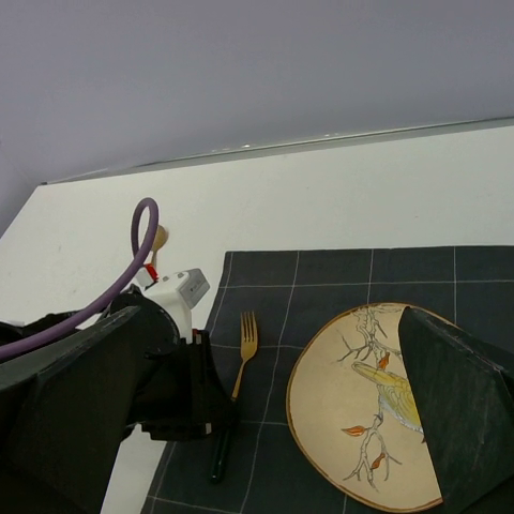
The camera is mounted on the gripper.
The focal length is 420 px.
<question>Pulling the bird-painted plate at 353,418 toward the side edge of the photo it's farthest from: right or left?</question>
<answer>left</answer>
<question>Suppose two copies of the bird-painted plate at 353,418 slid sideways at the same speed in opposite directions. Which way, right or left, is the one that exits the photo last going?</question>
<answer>left</answer>
